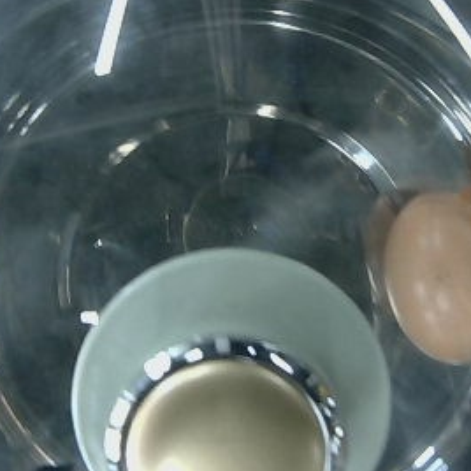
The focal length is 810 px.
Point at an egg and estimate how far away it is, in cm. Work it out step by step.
Location: (445, 257)
Endpoints: (448, 192), (448, 361)
Size in pixels = 361 - 192 = 169 px
True size: about 5.6 cm
Distance from the camera = focal length * true size / size in pixels = 810 * 5.6 / 169 = 26.8 cm
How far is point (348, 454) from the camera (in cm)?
16.6
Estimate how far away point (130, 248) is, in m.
0.302
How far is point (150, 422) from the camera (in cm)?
15.4
